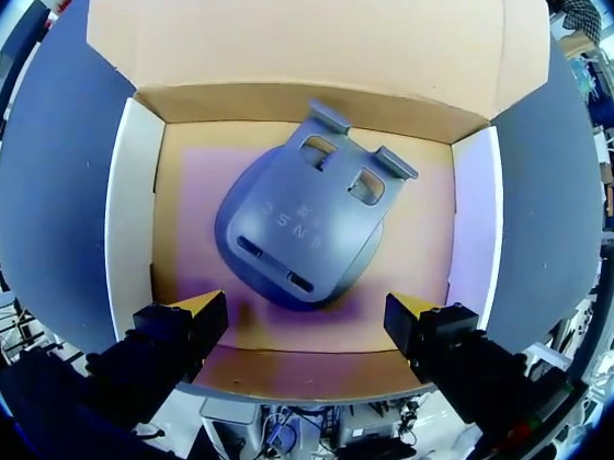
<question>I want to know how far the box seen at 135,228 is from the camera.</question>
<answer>10.6cm</answer>
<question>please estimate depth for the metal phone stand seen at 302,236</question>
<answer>10.2cm</answer>
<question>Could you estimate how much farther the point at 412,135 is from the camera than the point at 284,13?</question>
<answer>5.7cm</answer>
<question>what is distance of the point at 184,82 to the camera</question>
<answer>7.8cm</answer>
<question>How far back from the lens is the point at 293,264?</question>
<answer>10.2cm</answer>
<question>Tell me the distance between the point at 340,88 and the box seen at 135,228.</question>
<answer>12.9cm</answer>
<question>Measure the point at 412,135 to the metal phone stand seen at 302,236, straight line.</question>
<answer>8.6cm</answer>
